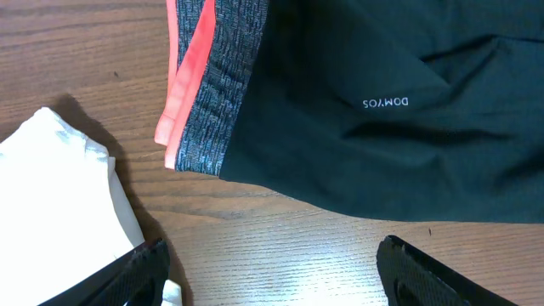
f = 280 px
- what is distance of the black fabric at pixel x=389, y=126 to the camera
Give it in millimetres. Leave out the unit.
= 238
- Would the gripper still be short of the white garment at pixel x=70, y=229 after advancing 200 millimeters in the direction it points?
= no
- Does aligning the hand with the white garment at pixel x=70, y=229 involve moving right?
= no
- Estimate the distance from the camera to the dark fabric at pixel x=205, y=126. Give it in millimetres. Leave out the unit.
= 221
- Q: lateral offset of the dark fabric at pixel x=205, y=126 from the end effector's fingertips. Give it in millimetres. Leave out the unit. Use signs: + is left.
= +54
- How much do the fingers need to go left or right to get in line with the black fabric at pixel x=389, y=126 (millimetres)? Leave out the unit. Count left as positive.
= -101
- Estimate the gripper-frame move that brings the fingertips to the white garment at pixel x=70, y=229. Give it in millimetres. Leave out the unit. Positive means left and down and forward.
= [+160, +78, +96]
